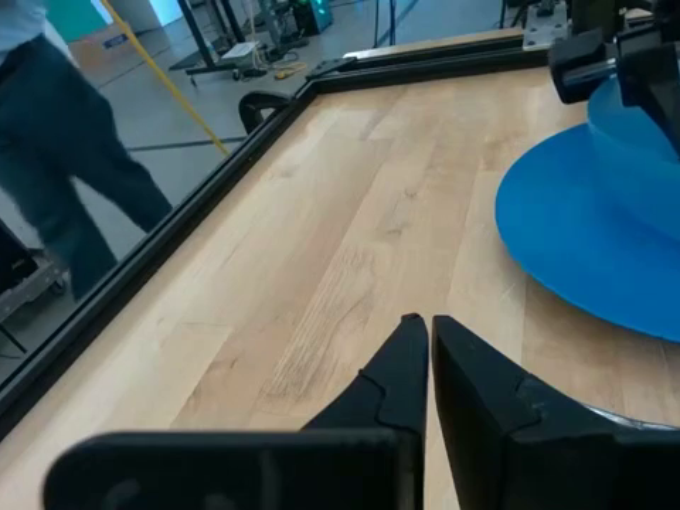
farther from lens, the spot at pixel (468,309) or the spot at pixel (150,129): The spot at pixel (150,129).
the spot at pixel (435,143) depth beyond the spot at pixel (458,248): 0.129 metres.
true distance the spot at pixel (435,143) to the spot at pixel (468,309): 0.226 metres.
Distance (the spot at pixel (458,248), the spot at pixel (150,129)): 3.695 metres.
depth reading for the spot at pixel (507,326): 0.253 metres.
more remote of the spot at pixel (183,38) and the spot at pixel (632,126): The spot at pixel (183,38).
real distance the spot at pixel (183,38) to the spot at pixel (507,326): 5.303 metres.
